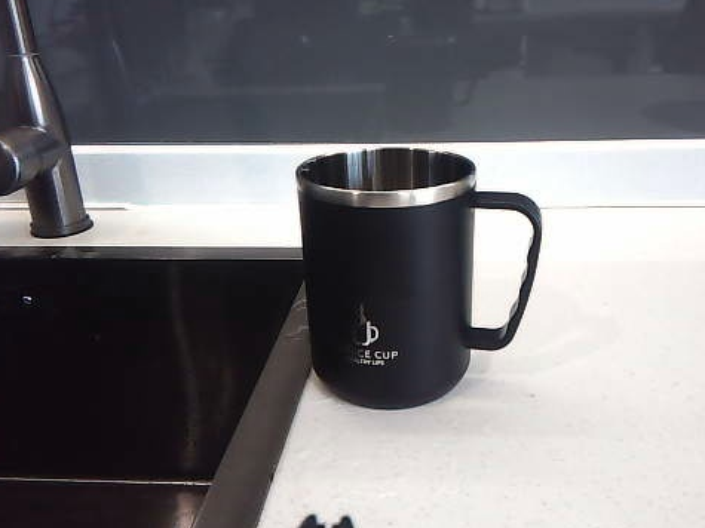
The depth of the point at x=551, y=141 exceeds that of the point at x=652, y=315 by 20.3 centimeters.
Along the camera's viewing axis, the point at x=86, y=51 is 61.0 centimeters out.
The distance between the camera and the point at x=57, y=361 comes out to 54.4 centimeters.
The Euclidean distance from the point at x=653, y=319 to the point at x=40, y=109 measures 47.4 centimeters.
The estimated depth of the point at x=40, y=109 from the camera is 54.7 centimeters.
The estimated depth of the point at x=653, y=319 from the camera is 39.3 centimeters.
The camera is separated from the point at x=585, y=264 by 47.3 centimeters.
